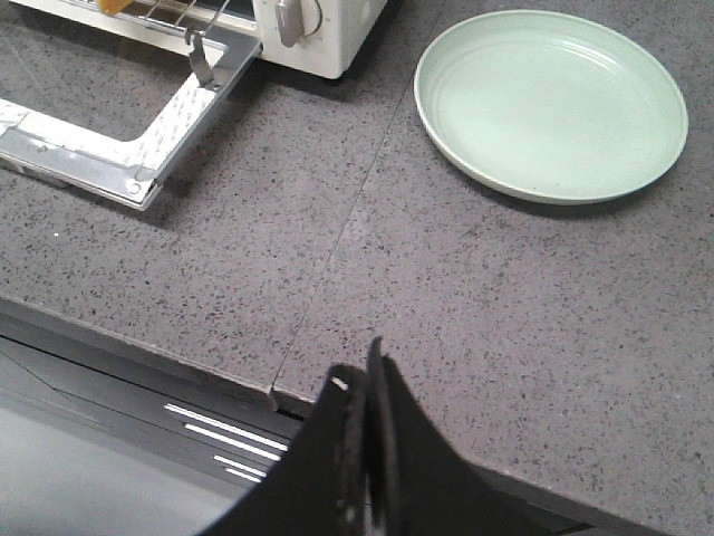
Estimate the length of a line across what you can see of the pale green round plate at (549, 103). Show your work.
Actual size ≈ 19.4 cm
Edge pixels: (414, 92), (687, 123)
Size in pixels = √((687 - 414)² + (123 - 92)²) = 275 px
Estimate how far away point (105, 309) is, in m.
0.337
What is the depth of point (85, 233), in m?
0.367
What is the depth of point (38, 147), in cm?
36.0
